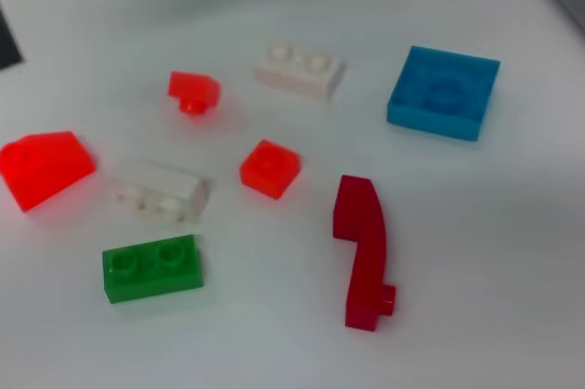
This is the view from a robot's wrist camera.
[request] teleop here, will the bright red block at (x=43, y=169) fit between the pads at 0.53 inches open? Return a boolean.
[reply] false
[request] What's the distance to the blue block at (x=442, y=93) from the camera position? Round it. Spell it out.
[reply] ten inches
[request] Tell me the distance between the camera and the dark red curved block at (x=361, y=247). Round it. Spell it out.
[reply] nine inches
